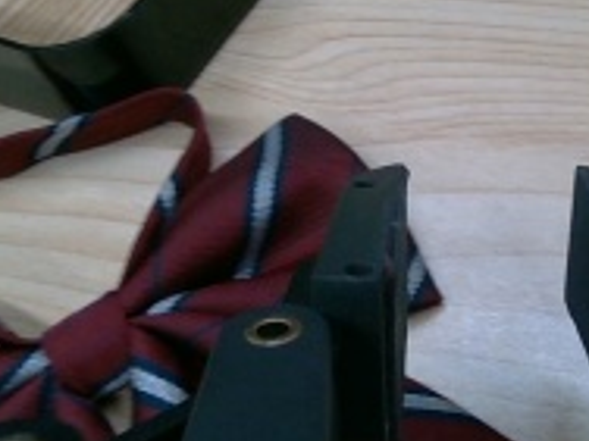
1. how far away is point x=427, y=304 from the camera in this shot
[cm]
~13.7cm.
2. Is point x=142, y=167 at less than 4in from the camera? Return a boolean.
False
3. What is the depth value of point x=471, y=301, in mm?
~136mm.
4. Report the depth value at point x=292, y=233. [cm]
~14.6cm.
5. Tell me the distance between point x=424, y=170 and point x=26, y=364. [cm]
~8.8cm.
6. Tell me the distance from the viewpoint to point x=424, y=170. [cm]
~15.7cm.
